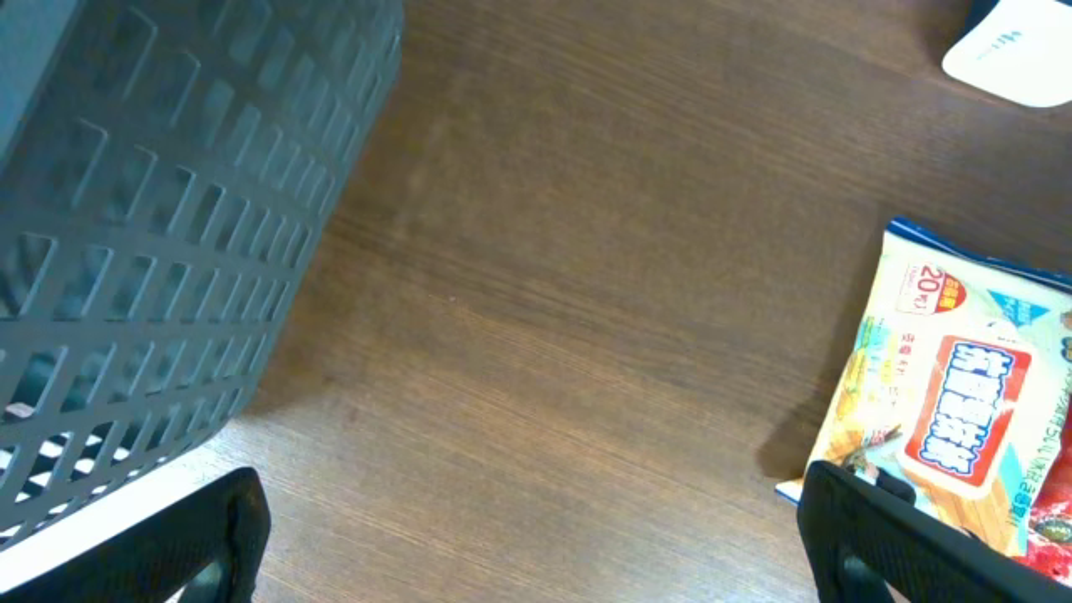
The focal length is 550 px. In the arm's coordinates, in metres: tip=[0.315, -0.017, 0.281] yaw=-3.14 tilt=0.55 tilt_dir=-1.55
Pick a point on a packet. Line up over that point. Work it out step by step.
Packet: pixel (943, 424)
Spot straight below the gripper: (538, 388)
Offset right in the image ≈ 0.269 m
Offset up in the image ≈ -0.019 m
Image right, in the arm's axes = (cos(yaw), sin(yaw)) = (cos(-3.14), sin(-3.14)) = (-1.000, -0.002)
Image up, in the arm's axes = (-sin(yaw), cos(yaw)) = (0.002, -1.000)
Move = offset right * image right + offset up * image up = 0.269 * (-1.000, -0.002) + (-0.019) * (0.002, -1.000) = (-0.269, 0.018) m
Target = tip + move = (0.315, -0.017) + (-0.269, 0.018) = (0.046, 0.001) m
Length of the move = sqrt((-0.269)^2 + 0.018^2) = 0.270 m
Lined up already (within 0.02 m)? 0.270 >= 0.02, so no
